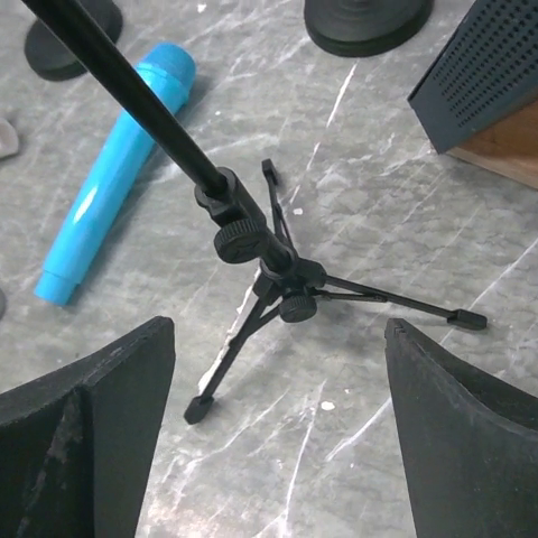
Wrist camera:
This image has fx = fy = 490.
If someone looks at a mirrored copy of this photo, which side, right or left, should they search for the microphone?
right
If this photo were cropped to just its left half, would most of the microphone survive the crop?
yes
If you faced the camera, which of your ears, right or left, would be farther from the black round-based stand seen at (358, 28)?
right
